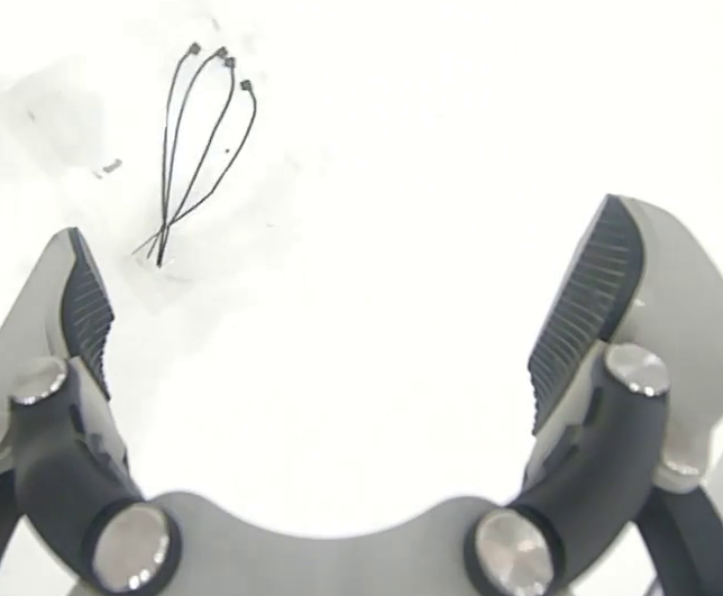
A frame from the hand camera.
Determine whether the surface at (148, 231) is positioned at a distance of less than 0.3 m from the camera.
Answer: yes
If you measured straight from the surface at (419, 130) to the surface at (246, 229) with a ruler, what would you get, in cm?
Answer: approx. 10.6 cm
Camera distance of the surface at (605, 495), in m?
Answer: approx. 0.074 m
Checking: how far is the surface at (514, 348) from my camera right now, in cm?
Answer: approx. 34.1 cm
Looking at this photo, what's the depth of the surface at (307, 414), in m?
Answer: approx. 0.284 m
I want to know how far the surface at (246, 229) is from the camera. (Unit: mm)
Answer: approx. 235 mm
